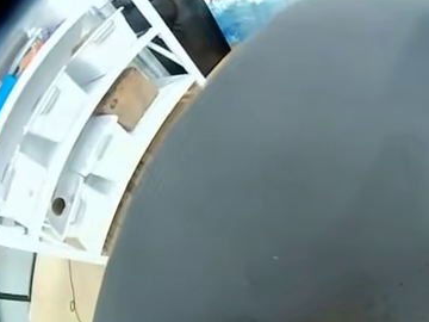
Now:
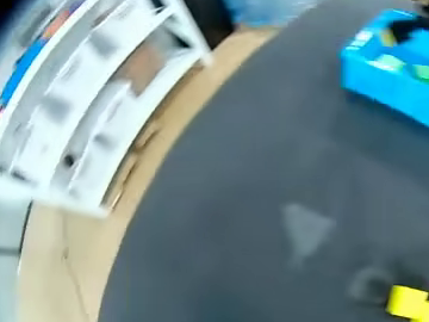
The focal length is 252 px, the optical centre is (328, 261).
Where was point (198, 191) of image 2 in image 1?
[205, 268]
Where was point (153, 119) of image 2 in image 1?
[147, 155]
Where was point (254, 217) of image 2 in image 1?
out of view
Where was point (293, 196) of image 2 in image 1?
out of view
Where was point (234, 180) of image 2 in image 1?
[293, 240]
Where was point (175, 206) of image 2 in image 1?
[162, 303]
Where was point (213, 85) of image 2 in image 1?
hidden
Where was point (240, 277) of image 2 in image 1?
out of view
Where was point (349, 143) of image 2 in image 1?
out of view
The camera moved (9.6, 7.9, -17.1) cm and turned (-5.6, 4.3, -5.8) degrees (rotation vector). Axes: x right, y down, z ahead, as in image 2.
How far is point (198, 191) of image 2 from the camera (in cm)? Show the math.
Match in image 1: (205, 268)
Lens distortion: too large to triangulate
Estimated depth ~ 29.7 cm
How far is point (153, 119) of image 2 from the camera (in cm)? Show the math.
Match in image 1: (147, 155)
Lens distortion: too large to triangulate
Estimated depth ~ 102.5 cm
